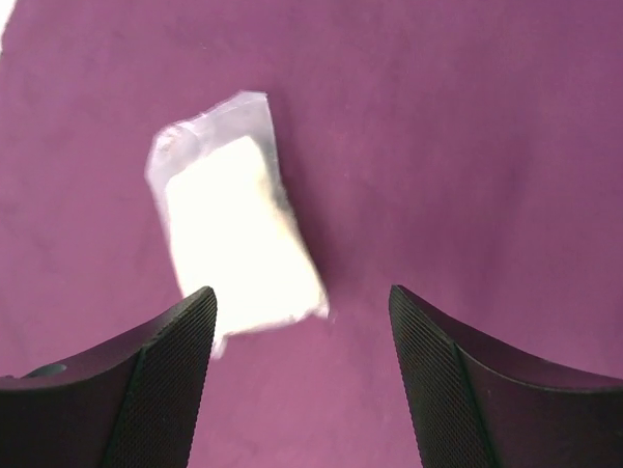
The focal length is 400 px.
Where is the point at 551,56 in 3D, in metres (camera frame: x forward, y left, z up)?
(0.161, -0.096, 0.071)

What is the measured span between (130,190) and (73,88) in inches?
3.21

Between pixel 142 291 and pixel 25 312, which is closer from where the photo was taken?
pixel 142 291

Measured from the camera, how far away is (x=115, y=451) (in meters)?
0.072

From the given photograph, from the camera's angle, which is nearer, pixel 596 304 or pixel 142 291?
pixel 596 304

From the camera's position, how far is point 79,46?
256 mm

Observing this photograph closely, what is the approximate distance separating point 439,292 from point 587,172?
0.078 m

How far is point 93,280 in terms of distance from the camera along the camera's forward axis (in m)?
0.278

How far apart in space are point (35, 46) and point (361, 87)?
23.6 centimetres

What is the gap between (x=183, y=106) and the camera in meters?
0.230

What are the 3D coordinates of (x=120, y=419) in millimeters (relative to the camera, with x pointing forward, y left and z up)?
(74, 36, -35)

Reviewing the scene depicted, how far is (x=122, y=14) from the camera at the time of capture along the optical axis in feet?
0.786

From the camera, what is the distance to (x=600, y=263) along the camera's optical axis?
6.44 inches

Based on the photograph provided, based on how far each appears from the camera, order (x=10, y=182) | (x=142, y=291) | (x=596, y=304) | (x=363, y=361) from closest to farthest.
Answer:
(x=596, y=304) < (x=363, y=361) < (x=142, y=291) < (x=10, y=182)

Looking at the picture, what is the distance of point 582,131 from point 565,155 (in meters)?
0.011

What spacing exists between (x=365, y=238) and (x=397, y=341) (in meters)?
0.069

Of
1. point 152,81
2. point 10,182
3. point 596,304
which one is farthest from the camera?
point 10,182

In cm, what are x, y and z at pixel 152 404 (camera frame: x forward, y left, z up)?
(8.9, 3.6, -3.8)

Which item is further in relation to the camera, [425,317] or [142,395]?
[425,317]

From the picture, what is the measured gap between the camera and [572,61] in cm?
15.9

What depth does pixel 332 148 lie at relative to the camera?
7.91 inches

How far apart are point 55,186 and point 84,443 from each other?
0.271 m

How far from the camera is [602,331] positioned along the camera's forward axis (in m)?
0.166
